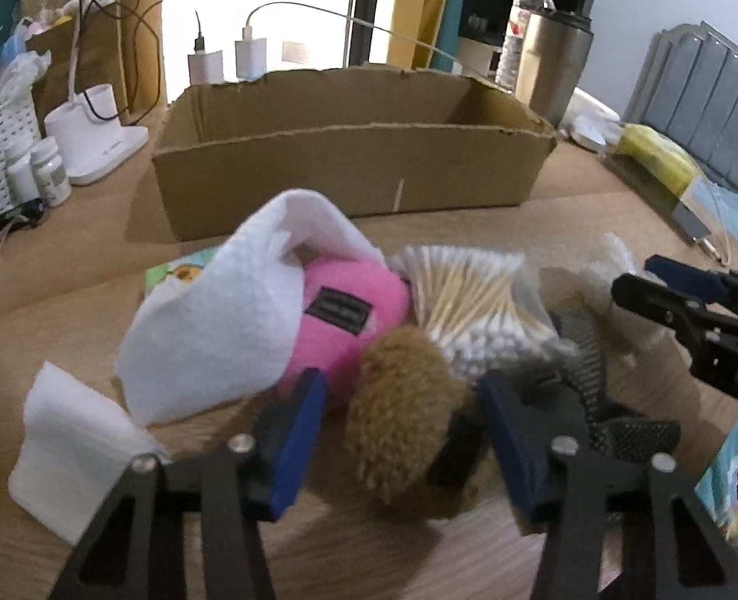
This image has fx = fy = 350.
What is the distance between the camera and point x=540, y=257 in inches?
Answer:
approx. 8.4 in
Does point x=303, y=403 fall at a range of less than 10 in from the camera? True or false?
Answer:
true
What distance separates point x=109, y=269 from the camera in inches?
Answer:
approx. 7.2 in
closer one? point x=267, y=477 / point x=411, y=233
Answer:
point x=267, y=477
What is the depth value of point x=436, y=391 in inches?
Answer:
approx. 4.0 in
